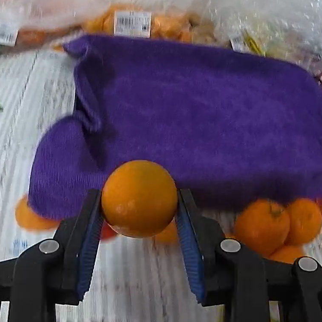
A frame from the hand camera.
[request] What gripper opening do I need for the orange at (139,197)?
[reply] A gripper closing on the orange at (139,197) needs an opening of about 3.2 centimeters.
[request] I'd like the distance from the camera to the orange at (139,197).
[reply] In this image, the depth of the orange at (139,197) is roughly 10.0 centimeters.
